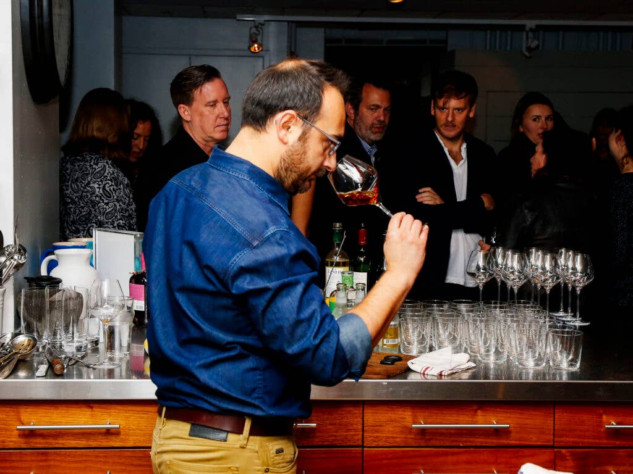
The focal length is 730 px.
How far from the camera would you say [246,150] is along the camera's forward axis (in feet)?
4.40

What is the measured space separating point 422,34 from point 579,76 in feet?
5.21

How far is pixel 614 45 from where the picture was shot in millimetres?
7191

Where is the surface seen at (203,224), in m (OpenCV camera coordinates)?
(-0.20, -0.02, 1.28)

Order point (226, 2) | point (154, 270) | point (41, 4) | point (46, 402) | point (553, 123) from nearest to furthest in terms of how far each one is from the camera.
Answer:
point (154, 270)
point (46, 402)
point (41, 4)
point (553, 123)
point (226, 2)

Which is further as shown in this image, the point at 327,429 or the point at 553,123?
the point at 553,123

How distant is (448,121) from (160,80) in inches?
153

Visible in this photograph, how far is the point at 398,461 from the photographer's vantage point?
6.59ft

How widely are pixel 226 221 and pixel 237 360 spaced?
0.25m

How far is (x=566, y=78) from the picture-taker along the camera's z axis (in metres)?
6.99

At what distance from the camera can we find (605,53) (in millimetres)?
7016

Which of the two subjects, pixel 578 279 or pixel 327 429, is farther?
pixel 578 279

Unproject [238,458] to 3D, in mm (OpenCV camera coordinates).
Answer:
(-146, 416, 1368)

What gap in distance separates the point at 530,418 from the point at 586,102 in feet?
18.6

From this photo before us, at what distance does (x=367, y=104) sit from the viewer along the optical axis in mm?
3666

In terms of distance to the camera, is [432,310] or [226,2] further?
[226,2]

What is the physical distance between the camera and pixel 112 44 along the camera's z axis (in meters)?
5.30

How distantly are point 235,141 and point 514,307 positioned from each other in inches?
50.9

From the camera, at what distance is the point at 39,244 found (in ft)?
8.71

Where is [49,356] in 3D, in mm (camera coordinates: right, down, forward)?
(-763, 341, 2078)

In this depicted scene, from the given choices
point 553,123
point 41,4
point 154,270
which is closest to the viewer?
point 154,270

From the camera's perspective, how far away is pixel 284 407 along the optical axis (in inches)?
53.6

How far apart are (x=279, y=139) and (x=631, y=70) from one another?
668cm
